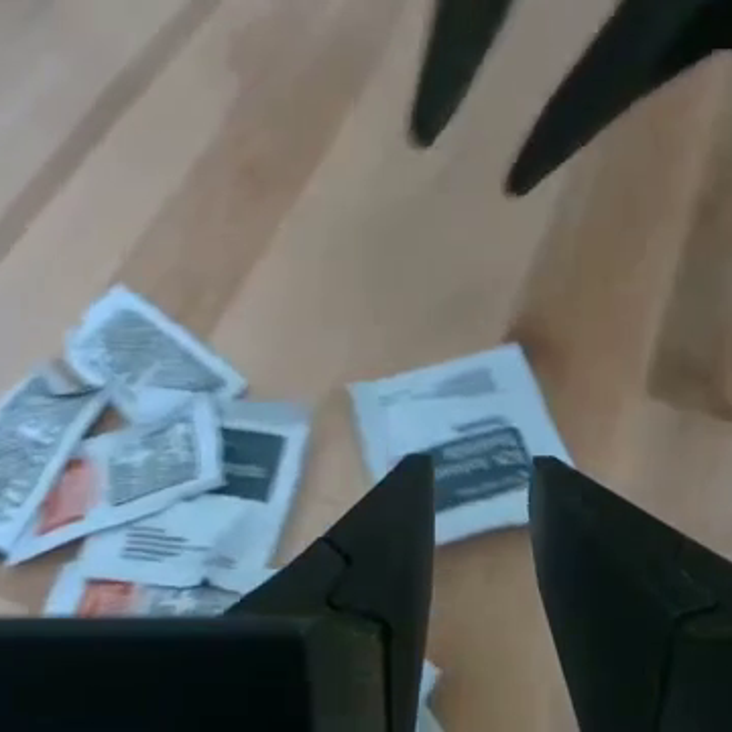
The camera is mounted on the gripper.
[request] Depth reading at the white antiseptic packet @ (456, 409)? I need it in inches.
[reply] 7.3 in
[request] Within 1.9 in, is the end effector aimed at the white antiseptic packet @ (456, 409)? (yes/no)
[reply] yes
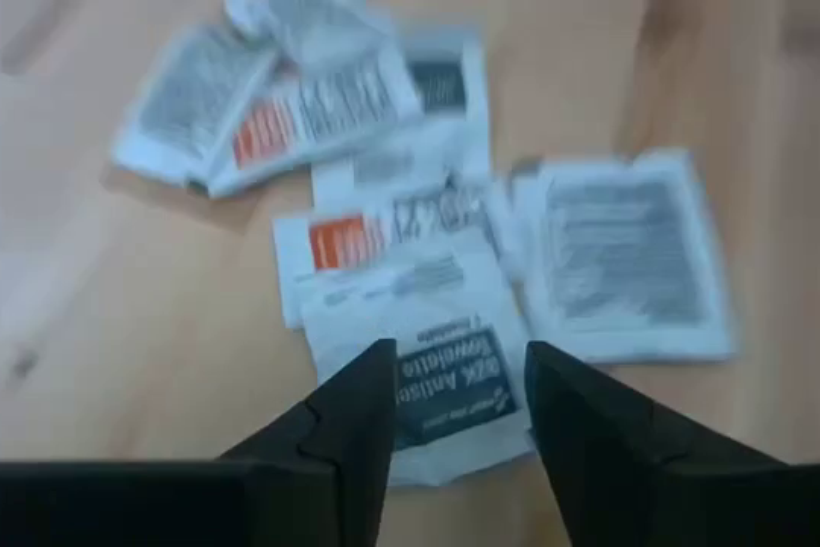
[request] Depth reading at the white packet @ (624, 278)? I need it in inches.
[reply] 4.9 in
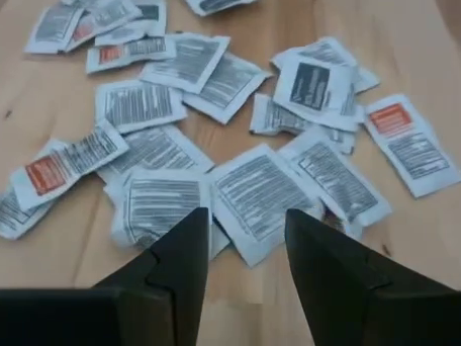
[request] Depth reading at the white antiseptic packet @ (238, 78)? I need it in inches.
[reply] 8.4 in
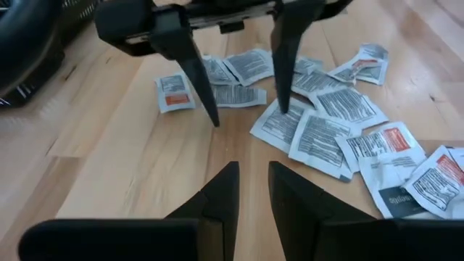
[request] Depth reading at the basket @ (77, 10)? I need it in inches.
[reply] 12.4 in
